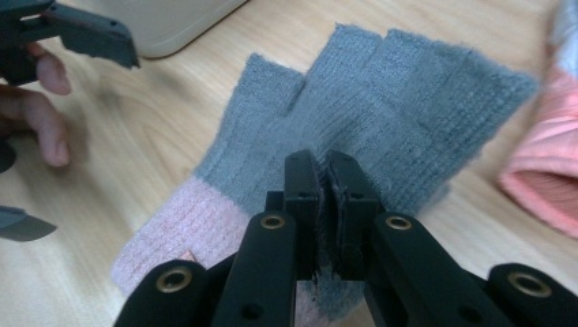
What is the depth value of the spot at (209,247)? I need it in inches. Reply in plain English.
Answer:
The distance between the lens and the spot at (209,247) is 6.1 inches.
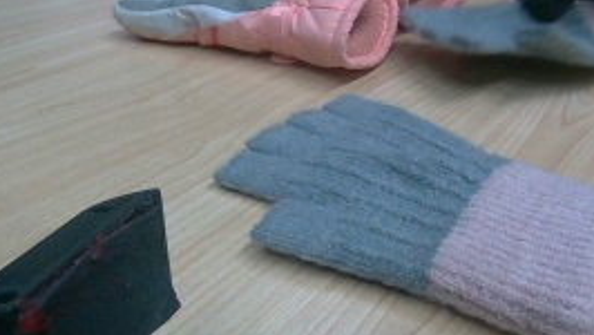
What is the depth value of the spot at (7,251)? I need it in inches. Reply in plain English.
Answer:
The distance between the lens and the spot at (7,251) is 7.3 inches.
